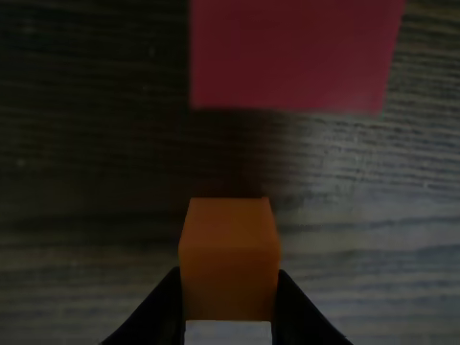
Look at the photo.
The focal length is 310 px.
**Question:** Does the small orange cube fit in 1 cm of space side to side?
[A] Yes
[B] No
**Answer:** [B]

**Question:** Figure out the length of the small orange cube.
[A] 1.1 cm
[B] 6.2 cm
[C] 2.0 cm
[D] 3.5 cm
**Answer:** [D]

